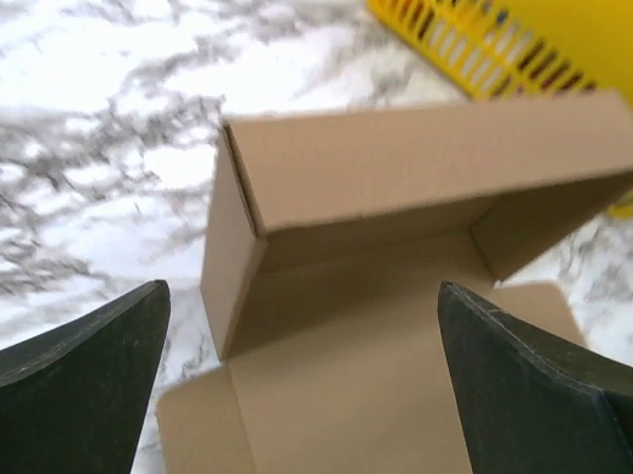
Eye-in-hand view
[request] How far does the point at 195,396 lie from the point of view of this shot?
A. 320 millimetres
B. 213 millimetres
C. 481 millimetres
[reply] A
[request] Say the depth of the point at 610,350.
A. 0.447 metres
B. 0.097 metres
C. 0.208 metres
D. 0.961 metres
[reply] A
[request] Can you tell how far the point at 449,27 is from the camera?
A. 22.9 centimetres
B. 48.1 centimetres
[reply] B
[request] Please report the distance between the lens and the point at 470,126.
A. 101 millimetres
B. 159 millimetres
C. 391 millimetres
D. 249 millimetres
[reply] D
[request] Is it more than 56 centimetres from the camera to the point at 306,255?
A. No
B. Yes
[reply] A
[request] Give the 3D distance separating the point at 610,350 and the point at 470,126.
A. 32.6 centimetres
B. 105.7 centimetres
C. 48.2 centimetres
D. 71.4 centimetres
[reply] A
